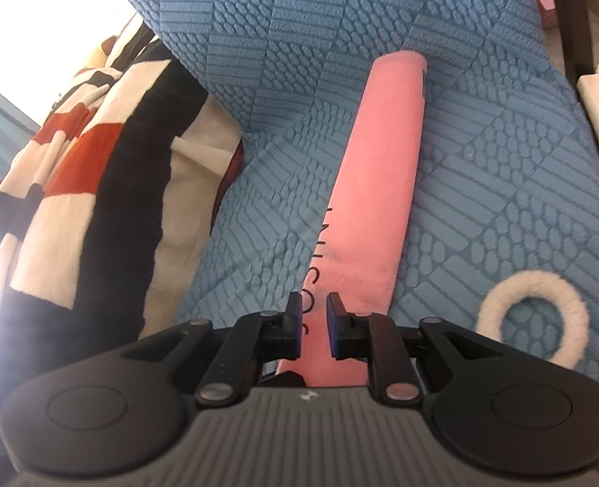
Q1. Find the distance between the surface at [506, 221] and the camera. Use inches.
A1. 6.0

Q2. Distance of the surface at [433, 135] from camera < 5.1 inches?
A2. Nope

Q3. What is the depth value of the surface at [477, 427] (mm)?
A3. 43

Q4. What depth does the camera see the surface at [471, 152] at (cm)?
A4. 18.9

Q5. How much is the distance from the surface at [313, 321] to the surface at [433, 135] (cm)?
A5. 16.8

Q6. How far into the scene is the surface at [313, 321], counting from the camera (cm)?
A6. 14.7

